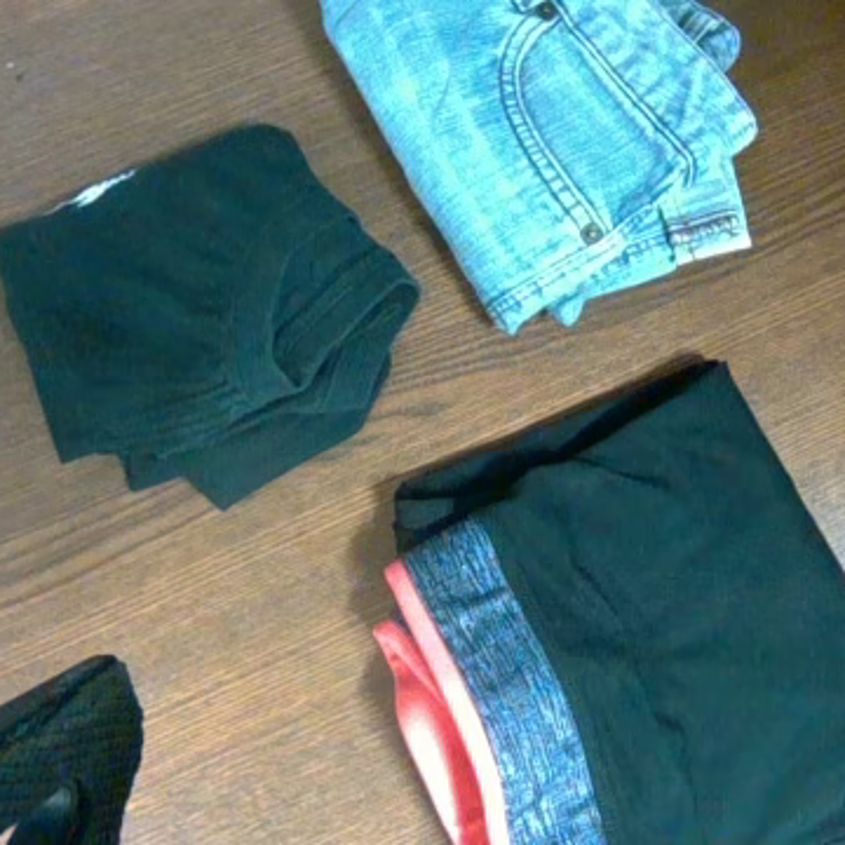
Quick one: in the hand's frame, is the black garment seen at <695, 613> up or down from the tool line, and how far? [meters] It's 0.145 m down.
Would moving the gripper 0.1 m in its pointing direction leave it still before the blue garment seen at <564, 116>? Yes.
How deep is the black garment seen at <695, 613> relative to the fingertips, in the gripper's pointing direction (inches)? 7.8 in or so.
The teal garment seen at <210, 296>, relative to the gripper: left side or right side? Left, as far as I can tell.
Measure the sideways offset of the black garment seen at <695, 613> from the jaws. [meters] About 0.086 m right.
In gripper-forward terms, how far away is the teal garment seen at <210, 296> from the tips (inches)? Approx. 10.1 in.
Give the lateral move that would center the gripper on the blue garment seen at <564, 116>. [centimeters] My estimate is 2.9 cm right.
